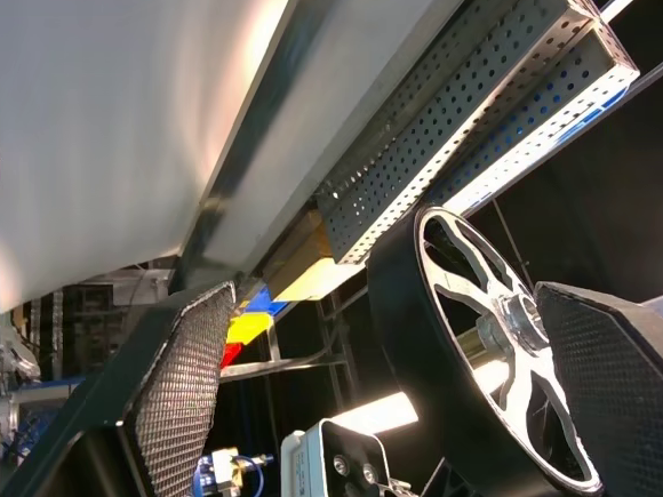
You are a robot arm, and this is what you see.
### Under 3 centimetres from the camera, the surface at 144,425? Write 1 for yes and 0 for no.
0

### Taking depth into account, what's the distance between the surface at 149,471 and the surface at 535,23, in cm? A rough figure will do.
57 centimetres

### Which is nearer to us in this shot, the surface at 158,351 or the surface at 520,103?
the surface at 158,351

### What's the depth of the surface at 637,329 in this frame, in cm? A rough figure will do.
7 centimetres

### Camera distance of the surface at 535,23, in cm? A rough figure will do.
49 centimetres

